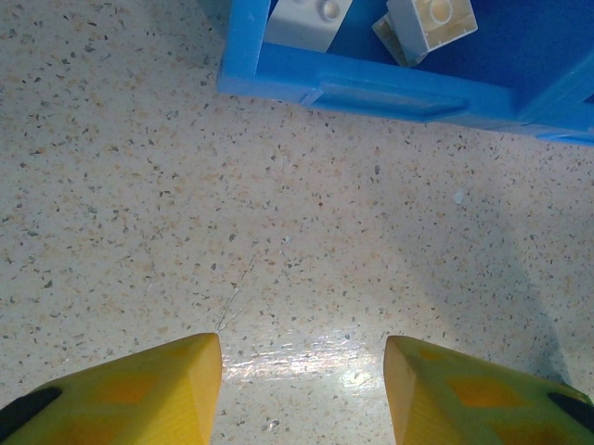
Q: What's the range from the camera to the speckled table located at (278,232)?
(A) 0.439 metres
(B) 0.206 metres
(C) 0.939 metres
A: (B) 0.206 metres
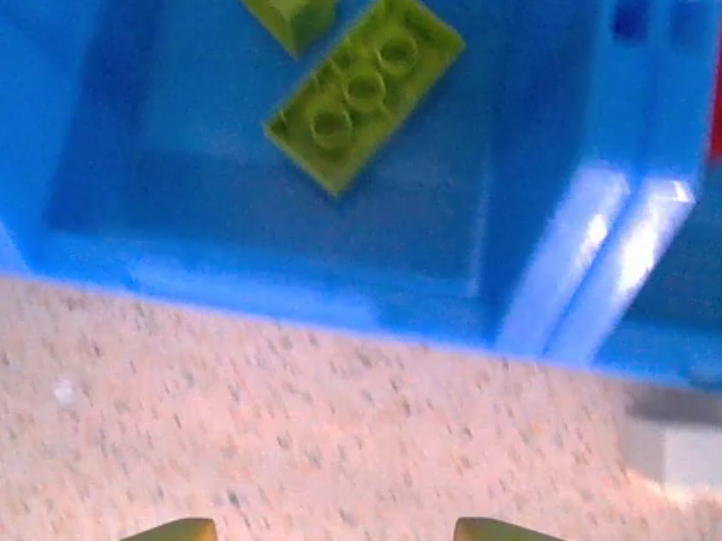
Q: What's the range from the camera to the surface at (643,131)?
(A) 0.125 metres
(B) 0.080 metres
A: (A) 0.125 metres
